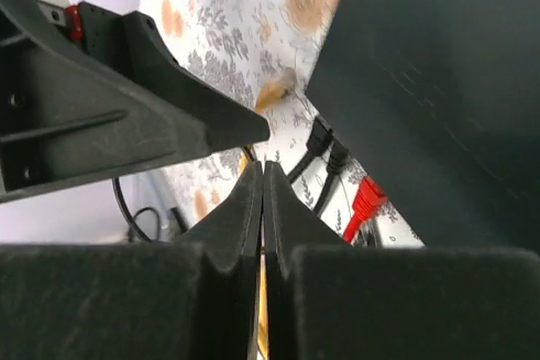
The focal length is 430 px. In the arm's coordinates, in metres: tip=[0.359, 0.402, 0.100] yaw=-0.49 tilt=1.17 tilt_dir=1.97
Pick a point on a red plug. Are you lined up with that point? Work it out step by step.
Red plug: pixel (370, 199)
Spot straight below the gripper: (385, 147)
Offset right in the picture ≈ -0.020 m
Offset up in the picture ≈ -0.033 m
Picture right, in the arm's axes = (cos(yaw), sin(yaw)) = (cos(-0.49), sin(-0.49)) = (0.882, -0.471)
Picture up, in the arm's axes = (-sin(yaw), cos(yaw)) = (0.471, 0.882)
Move = offset right × picture right + offset up × picture up = -0.020 × (0.882, -0.471) + (-0.033) × (0.471, 0.882) = (-0.033, -0.020) m
Target = tip + move = (0.359, 0.402) + (-0.033, -0.020) = (0.326, 0.382) m
Distance to move = √((-0.033)² + (-0.020)²) = 0.039 m
Lined up (within 0.02 m)? 0.039 ≥ 0.02, so no
